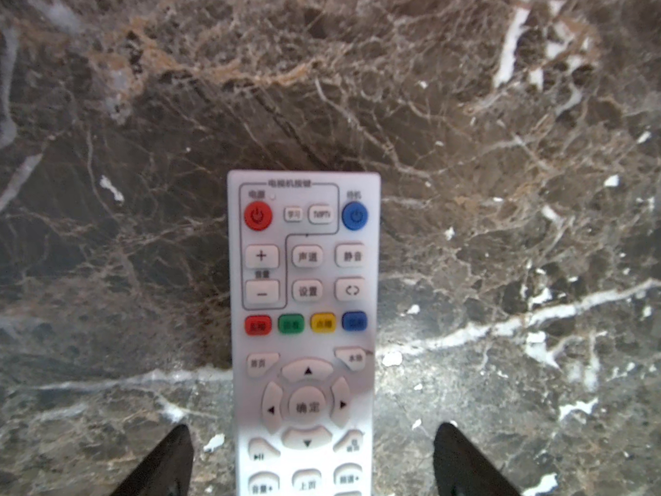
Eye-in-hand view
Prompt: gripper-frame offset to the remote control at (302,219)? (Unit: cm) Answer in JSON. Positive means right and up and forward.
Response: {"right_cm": -0.1, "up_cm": 5.3, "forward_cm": 3.2}

